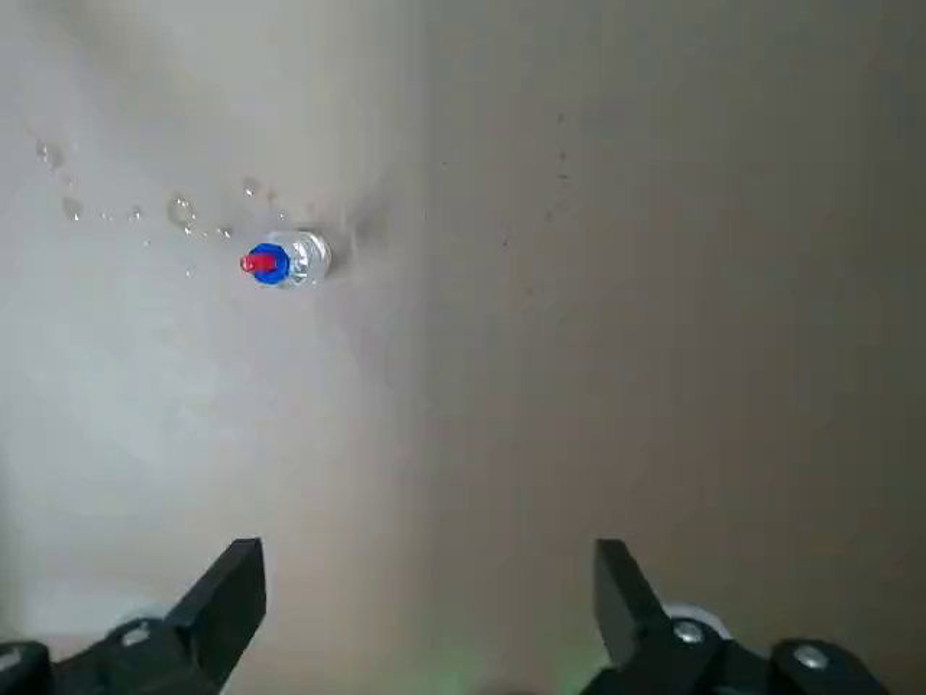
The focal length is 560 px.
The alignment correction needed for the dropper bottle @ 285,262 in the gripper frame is 148 millimeters left and 91 millimeters up.
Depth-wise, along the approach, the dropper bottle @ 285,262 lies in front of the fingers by 341 millimeters.
